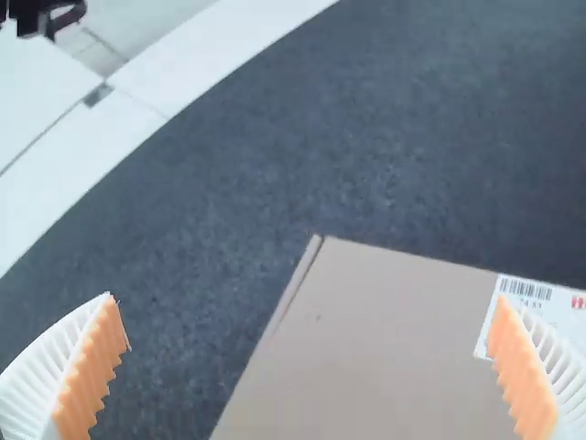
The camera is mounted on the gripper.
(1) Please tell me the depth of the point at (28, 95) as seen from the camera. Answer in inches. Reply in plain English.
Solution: In this image, the depth of the point at (28, 95) is roughly 28.5 inches.
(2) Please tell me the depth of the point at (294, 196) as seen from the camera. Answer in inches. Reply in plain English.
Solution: In this image, the depth of the point at (294, 196) is roughly 16.4 inches.
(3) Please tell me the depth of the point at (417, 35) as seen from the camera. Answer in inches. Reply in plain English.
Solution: In this image, the depth of the point at (417, 35) is roughly 20.2 inches.
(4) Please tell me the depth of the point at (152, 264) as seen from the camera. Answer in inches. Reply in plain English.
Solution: In this image, the depth of the point at (152, 264) is roughly 16.4 inches.
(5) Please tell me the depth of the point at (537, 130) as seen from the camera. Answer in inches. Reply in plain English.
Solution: In this image, the depth of the point at (537, 130) is roughly 15.1 inches.
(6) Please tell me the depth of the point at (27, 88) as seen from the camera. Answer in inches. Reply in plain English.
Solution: In this image, the depth of the point at (27, 88) is roughly 28.7 inches.
